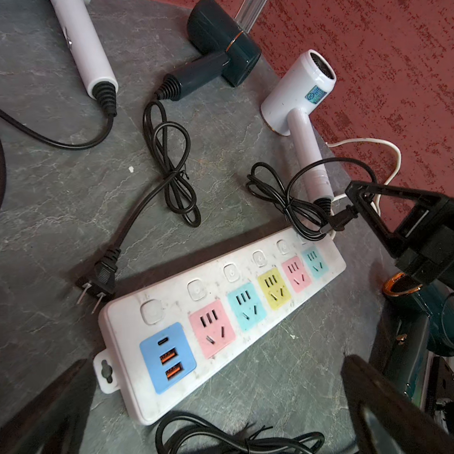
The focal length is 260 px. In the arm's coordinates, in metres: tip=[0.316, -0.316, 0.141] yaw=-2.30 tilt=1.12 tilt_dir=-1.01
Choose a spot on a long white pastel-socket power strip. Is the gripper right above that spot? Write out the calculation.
Long white pastel-socket power strip: pixel (176, 330)
Spot straight below the gripper: (142, 383)
Offset right in the picture: about 0.021 m
Offset up in the picture: about 0.034 m
Picture right, in the arm's axes = (cos(yaw), sin(yaw)) = (cos(-2.30), sin(-2.30)) = (-0.666, -0.746)
Picture up, in the arm's axes = (-sin(yaw), cos(yaw)) = (0.746, -0.666)
Move = offset right * picture right + offset up * picture up = 0.021 * (-0.666, -0.746) + 0.034 * (0.746, -0.666) = (0.011, -0.038) m
Goal = tip + move = (0.316, -0.316) + (0.011, -0.038) = (0.327, -0.354) m
Length of the move = sqrt(0.011^2 + (-0.038)^2) = 0.040 m
Lined up (within 0.02 m)? 0.040 >= 0.02, so no
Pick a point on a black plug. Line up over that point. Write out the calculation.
Black plug: pixel (95, 284)
Spot straight below the gripper: (142, 383)
Offset right in the picture: about -0.041 m
Offset up in the picture: about 0.058 m
Picture right, in the arm's axes = (cos(yaw), sin(yaw)) = (cos(-2.30), sin(-2.30)) = (-0.666, -0.746)
Picture up, in the arm's axes = (-sin(yaw), cos(yaw)) = (0.746, -0.666)
Move = offset right * picture right + offset up * picture up = -0.041 * (-0.666, -0.746) + 0.058 * (0.746, -0.666) = (0.071, -0.008) m
Goal = tip + move = (0.316, -0.316) + (0.071, -0.008) = (0.387, -0.324) m
Length of the move = sqrt(0.071^2 + (-0.008)^2) = 0.071 m
Lined up before the move (within 0.02 m)? 0.071 >= 0.02, so no
